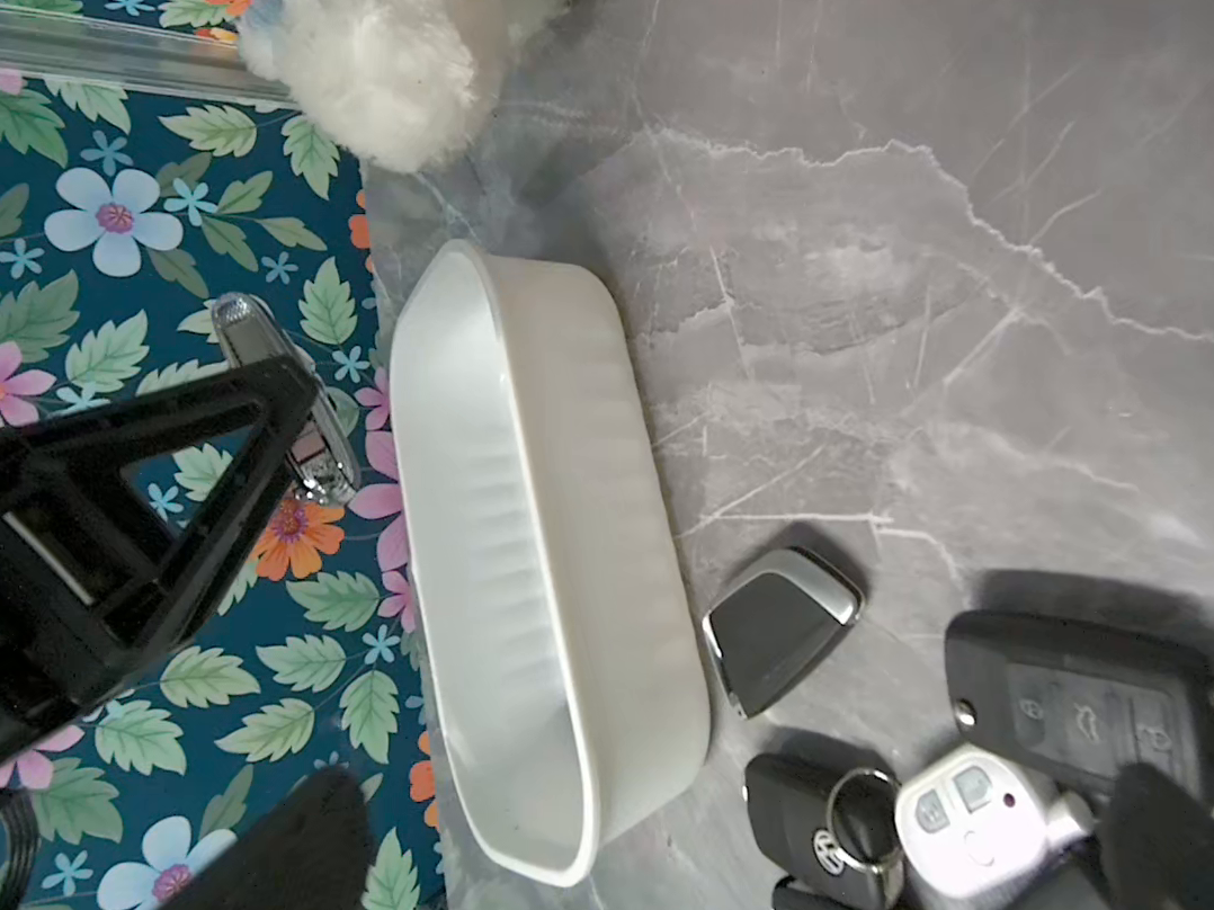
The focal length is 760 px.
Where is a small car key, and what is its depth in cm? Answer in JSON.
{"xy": [1081, 698], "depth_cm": 17.2}
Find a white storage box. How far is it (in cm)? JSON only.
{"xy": [571, 694], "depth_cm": 26.2}
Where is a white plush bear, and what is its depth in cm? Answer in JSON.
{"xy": [383, 42], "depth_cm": 23.6}
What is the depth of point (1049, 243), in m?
0.185
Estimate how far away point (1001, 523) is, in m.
0.201
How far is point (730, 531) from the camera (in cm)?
28.9
